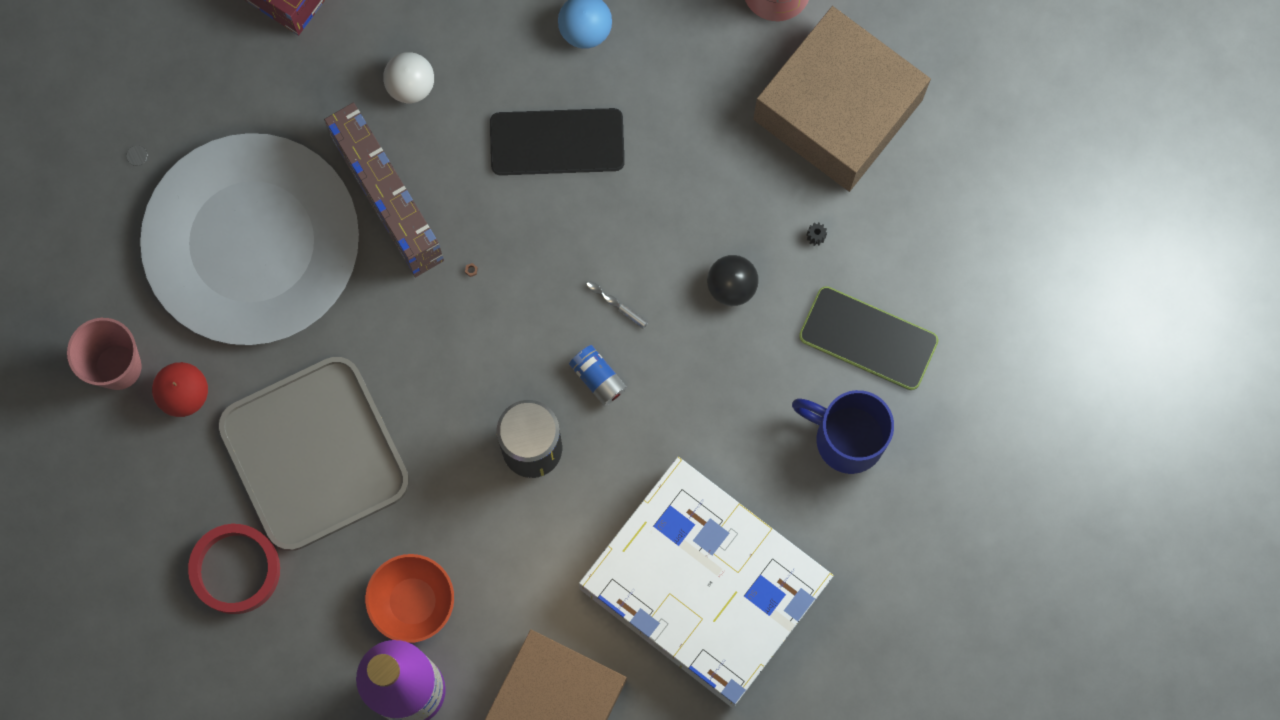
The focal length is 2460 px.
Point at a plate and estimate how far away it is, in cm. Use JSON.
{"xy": [249, 239], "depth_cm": 274.2}
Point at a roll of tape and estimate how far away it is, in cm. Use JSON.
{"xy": [201, 553], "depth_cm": 265.5}
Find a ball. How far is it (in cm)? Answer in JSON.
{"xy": [584, 22], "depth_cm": 273.6}
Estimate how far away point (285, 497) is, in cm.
268.6
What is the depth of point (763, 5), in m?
2.753
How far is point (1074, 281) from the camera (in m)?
2.741
